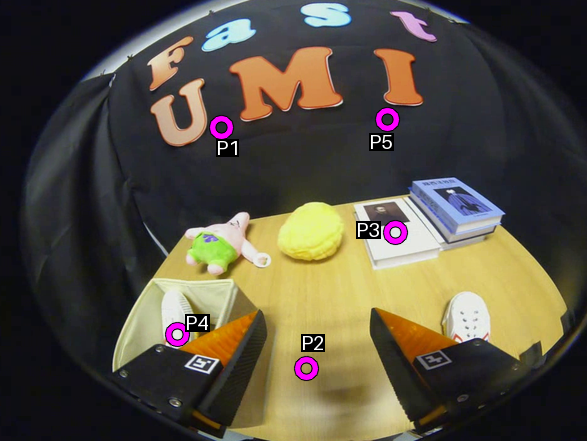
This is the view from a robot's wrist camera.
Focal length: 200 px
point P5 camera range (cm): 57.5
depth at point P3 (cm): 43.5
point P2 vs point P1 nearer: point P2
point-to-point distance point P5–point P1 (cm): 58.8
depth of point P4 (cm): 20.8
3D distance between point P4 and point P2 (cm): 20.1
